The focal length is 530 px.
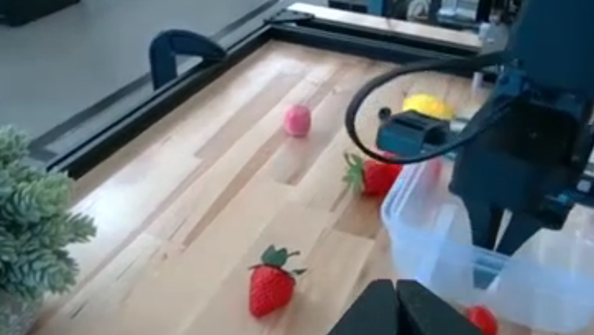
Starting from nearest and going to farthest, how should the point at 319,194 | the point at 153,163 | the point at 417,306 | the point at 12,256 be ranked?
the point at 417,306, the point at 12,256, the point at 319,194, the point at 153,163

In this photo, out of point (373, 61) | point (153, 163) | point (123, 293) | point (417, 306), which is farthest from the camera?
point (373, 61)

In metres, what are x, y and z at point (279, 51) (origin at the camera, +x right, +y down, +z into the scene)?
(-0.022, -0.162, 0.777)

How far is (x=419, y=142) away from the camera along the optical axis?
0.307 m

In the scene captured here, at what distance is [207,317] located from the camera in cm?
36.7

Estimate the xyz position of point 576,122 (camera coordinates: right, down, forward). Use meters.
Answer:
(0.140, -0.023, 0.254)

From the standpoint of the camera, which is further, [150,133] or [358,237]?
[150,133]

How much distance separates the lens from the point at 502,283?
0.309 metres

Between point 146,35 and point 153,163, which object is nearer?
point 153,163

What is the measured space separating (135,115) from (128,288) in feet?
0.774

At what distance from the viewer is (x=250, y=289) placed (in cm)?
38.9

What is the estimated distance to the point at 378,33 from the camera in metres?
0.805

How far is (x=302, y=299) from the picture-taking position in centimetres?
37.9

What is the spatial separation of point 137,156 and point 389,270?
0.906ft

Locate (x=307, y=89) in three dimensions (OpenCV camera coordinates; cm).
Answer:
(1.5, -9.6, 67.4)

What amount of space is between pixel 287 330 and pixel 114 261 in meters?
0.148

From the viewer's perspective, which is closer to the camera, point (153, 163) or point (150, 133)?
point (153, 163)

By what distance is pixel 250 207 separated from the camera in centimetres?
47.3

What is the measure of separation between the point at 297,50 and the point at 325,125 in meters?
0.226

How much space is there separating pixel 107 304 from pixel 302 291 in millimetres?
136

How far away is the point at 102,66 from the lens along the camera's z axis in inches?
114.21

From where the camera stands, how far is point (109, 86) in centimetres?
271.5

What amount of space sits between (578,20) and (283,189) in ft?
1.038
